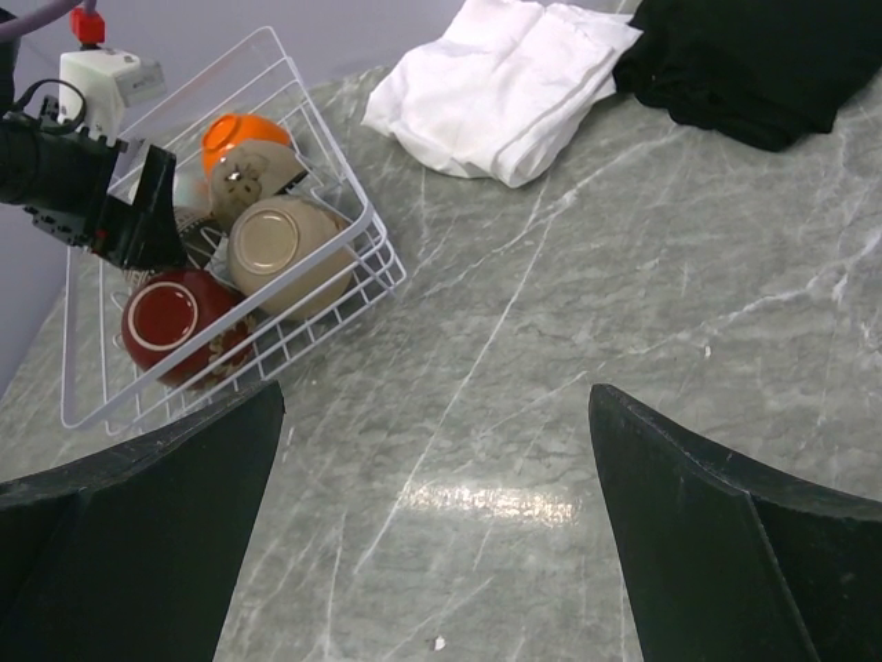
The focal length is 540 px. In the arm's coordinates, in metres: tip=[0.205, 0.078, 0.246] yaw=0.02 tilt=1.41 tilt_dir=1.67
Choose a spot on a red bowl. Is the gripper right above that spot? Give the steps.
Red bowl: at (179, 302)
Going straight down, the gripper lands at: (605, 530)
Error right in the image ≈ -0.311 m
Error up in the image ≈ 0.186 m
Image right, in the arm's axes = (cos(yaw), sin(yaw)) = (cos(0.02), sin(0.02)) = (1.000, 0.020)
Image up, in the arm's axes = (-sin(yaw), cos(yaw)) = (-0.020, 1.000)
Move = error right * image right + error up * image up = -0.311 * (1.000, 0.020) + 0.186 * (-0.020, 1.000) = (-0.315, 0.180) m
Goal = tip + move = (0.205, 0.078) + (-0.315, 0.180) = (-0.110, 0.258) m
Distance to move = sqrt((-0.315)^2 + 0.180^2) = 0.363 m
Lined up (within 0.02 m)? 0.363 >= 0.02, so no
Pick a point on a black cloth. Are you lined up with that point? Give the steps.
Black cloth: at (761, 72)
Going straight down, the gripper lands at: (605, 530)
Error right in the image ≈ 0.168 m
Error up in the image ≈ 0.322 m
Image right, in the arm's axes = (cos(yaw), sin(yaw)) = (cos(0.02), sin(0.02)) = (1.000, 0.020)
Image up, in the arm's axes = (-sin(yaw), cos(yaw)) = (-0.020, 1.000)
Move = error right * image right + error up * image up = 0.168 * (1.000, 0.020) + 0.322 * (-0.020, 1.000) = (0.162, 0.325) m
Goal = tip + move = (0.205, 0.078) + (0.162, 0.325) = (0.367, 0.403) m
Distance to move = sqrt(0.162^2 + 0.325^2) = 0.363 m
Lined up (within 0.02 m)? 0.363 >= 0.02, so no
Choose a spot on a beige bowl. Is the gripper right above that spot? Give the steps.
Beige bowl: at (280, 228)
Going straight down, the gripper lands at: (605, 530)
Error right in the image ≈ -0.214 m
Error up in the image ≈ 0.235 m
Image right, in the arm's axes = (cos(yaw), sin(yaw)) = (cos(0.02), sin(0.02)) = (1.000, 0.020)
Image up, in the arm's axes = (-sin(yaw), cos(yaw)) = (-0.020, 1.000)
Move = error right * image right + error up * image up = -0.214 * (1.000, 0.020) + 0.235 * (-0.020, 1.000) = (-0.219, 0.231) m
Goal = tip + move = (0.205, 0.078) + (-0.219, 0.231) = (-0.014, 0.309) m
Distance to move = sqrt((-0.219)^2 + 0.231^2) = 0.318 m
Lined up (within 0.02 m)? 0.318 >= 0.02, so no
